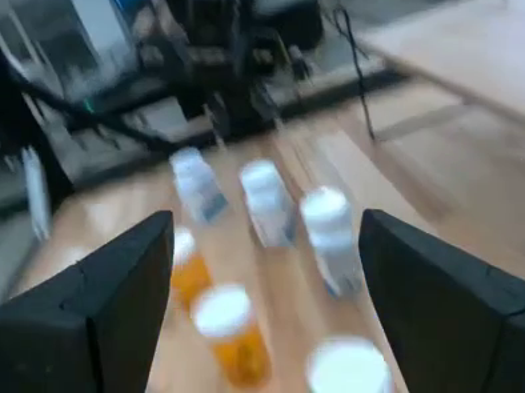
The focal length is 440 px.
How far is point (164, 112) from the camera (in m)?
1.172
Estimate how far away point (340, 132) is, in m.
0.671
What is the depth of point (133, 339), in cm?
7.6
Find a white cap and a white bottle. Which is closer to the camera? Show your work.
White cap: at (347, 365), depth ≈ 24.4 cm
White bottle: at (325, 211), depth ≈ 35.3 cm
Compare the depths: 24.4 < 35.3
Closer: white cap
